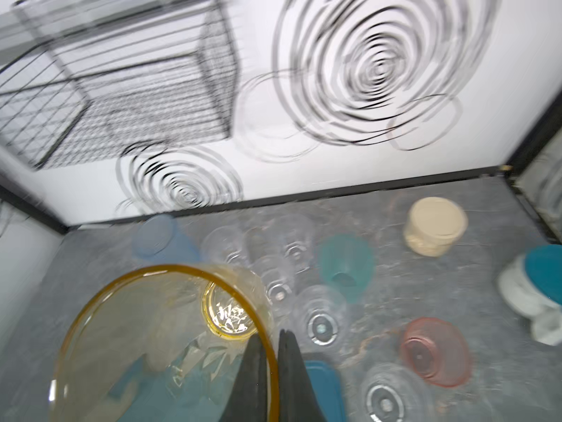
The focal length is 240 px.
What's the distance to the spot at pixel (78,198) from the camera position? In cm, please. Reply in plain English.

From where the picture was taken, the spot at pixel (78,198) is about 63.4 centimetres away.

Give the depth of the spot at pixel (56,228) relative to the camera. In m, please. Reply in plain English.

The spot at pixel (56,228) is at a depth of 0.675 metres.

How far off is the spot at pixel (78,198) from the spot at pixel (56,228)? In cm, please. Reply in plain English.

The 3D distance between the spot at pixel (56,228) and the spot at pixel (78,198) comes to 14.0 centimetres.

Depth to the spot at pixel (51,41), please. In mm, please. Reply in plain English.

Relative to the camera, the spot at pixel (51,41) sits at a depth of 351 millimetres.

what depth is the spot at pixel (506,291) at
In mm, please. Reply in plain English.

In camera coordinates, the spot at pixel (506,291) has a depth of 384 millimetres.

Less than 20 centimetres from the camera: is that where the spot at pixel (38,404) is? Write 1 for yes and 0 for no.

0

